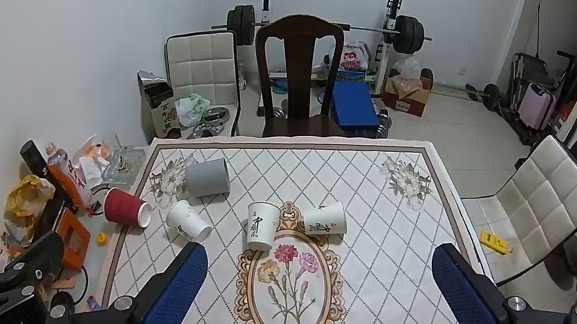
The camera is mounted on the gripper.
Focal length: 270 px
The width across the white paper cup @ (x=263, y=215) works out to 6.3 cm.
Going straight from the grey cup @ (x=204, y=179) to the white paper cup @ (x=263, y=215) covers 17.5 cm.
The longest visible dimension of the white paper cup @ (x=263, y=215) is 10.4 cm.
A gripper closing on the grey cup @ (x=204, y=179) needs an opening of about 8.0 cm.
